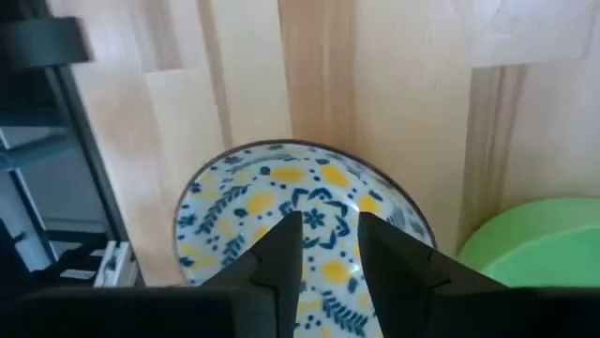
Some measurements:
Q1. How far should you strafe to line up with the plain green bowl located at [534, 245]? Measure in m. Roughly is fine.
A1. 0.08 m right

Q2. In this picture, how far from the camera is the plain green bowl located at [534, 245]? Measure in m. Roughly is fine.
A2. ~0.12 m

